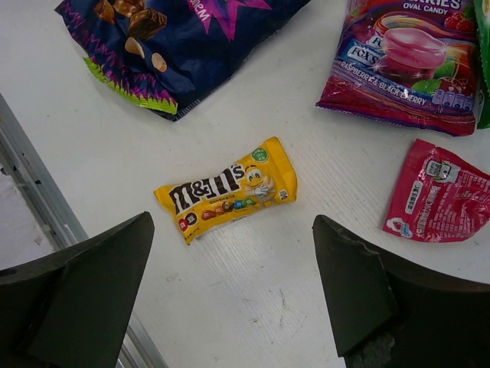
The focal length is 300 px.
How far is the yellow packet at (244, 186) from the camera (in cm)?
28.6
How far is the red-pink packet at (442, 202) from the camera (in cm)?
26.1
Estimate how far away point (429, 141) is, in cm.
27.4
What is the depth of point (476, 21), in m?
0.247
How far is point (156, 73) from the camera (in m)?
0.286
